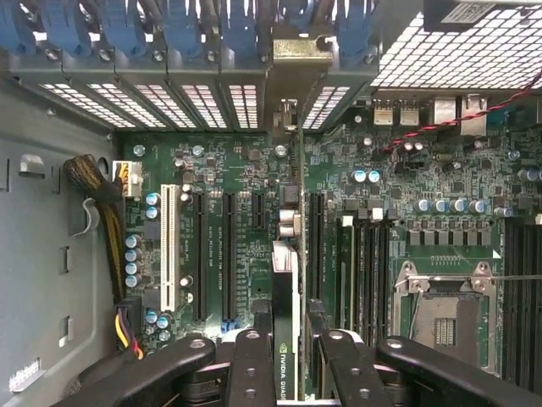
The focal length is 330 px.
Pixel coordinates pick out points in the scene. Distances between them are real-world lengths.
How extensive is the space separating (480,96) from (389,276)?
13.2 centimetres

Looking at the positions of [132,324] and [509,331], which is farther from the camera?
[509,331]

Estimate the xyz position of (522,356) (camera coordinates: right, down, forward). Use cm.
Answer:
(18.4, 10.8, 24.0)

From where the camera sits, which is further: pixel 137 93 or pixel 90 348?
pixel 90 348

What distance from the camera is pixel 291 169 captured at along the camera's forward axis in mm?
233

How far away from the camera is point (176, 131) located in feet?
0.758

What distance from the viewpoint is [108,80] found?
0.447 feet

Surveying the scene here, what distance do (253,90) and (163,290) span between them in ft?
0.476

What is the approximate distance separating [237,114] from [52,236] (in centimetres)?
11.6

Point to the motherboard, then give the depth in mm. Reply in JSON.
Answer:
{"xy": [423, 186], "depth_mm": 239}

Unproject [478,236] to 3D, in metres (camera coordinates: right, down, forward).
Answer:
(0.149, 0.020, 0.236)

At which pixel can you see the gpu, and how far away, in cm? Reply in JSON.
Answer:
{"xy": [288, 281], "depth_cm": 13.7}

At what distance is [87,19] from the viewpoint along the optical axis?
0.392 feet

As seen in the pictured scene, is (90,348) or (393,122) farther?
(393,122)

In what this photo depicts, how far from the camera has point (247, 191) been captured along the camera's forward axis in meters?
0.237

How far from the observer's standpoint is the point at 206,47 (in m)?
0.126

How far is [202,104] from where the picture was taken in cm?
17.0

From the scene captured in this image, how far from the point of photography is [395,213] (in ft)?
0.728

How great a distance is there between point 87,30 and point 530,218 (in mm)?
271
